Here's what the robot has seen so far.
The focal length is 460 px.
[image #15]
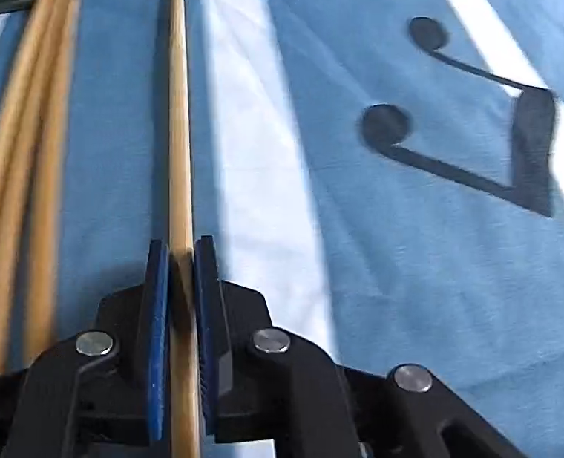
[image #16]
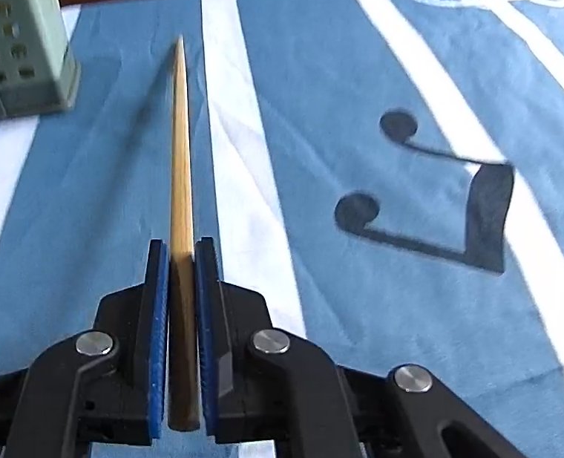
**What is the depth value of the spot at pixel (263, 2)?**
around 0.338 metres

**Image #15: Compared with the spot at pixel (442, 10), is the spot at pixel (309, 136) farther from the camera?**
no

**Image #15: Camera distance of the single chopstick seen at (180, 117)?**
around 0.155 metres

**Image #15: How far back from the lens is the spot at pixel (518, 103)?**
around 0.183 metres

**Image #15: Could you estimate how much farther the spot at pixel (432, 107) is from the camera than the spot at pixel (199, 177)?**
around 0.025 metres

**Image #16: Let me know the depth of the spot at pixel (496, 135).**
around 0.250 metres

